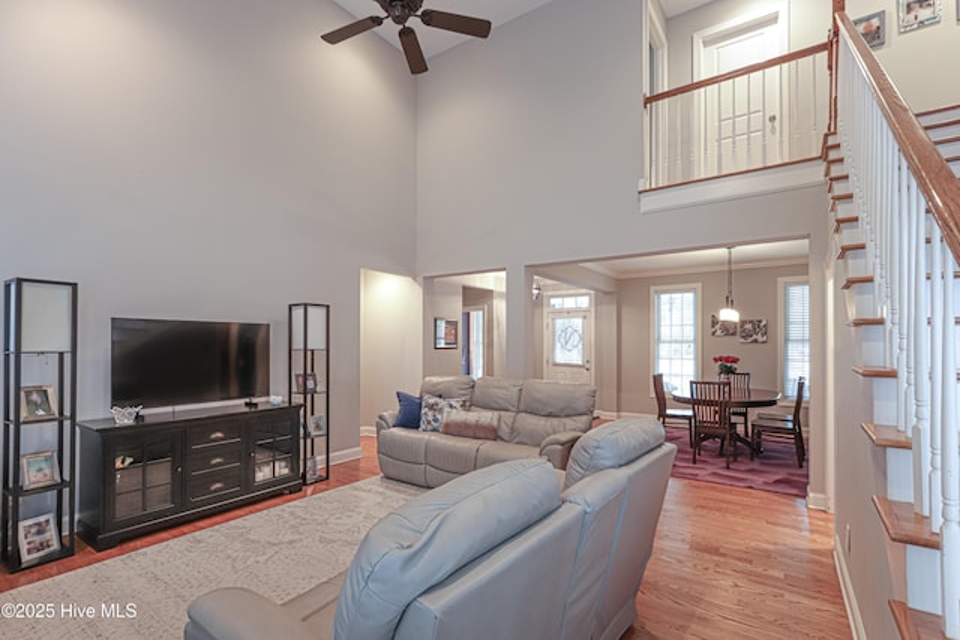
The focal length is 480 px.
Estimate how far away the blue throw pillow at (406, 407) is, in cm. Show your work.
Endpoints: (407, 392), (407, 428)
Real size ≈ 34.9 cm
Size in the image = 428 − 392 = 36 px
Distance from the camera = focal length × real size / size in the image = 480 × 34.9 / 36 = 465.3 cm
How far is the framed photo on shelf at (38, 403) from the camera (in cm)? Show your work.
Endpoints: (20, 403), (57, 403)
Real size ≈ 23.6 cm
Size in the image = 57 − 20 = 37 px
Distance from the camera = focal length × real size / size in the image = 480 × 23.6 / 37 = 306.2 cm
